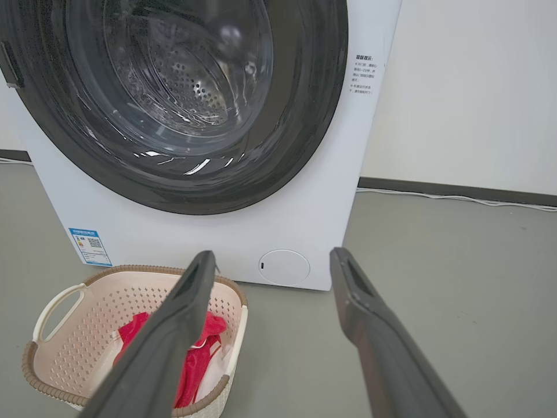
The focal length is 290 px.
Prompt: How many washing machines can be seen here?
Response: There is one washing machine.

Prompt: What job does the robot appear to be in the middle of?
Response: It seems to be handling laundry near a washing machine.

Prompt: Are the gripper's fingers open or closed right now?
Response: They are open.

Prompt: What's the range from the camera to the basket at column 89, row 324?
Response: 0.490 metres.

